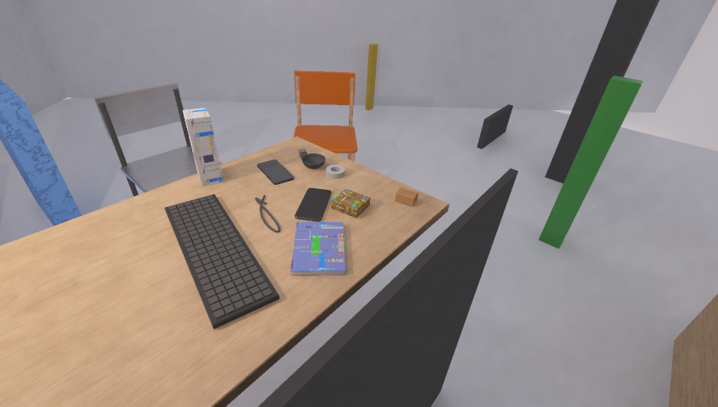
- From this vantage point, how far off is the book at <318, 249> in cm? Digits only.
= 80.7
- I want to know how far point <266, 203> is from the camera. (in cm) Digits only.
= 96.9
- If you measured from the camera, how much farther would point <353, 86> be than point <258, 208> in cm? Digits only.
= 147.5
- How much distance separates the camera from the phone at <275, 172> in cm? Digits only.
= 110.2
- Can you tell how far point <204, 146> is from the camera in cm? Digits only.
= 96.9
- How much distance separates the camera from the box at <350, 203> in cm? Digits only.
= 94.5
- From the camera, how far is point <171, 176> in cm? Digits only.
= 188.9
